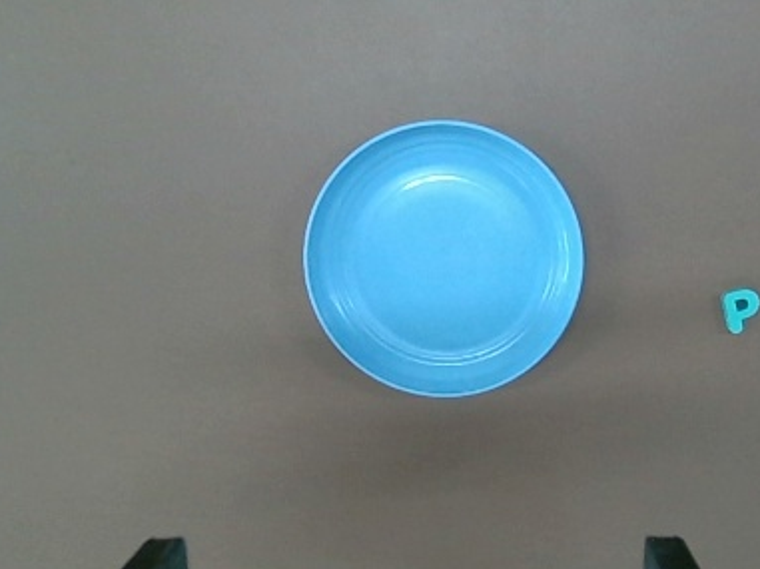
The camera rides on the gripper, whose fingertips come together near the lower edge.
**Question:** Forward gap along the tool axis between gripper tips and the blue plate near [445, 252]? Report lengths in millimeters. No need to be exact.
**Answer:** ~403 mm

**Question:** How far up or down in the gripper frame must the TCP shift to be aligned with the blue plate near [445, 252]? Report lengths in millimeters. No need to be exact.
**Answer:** up 34 mm

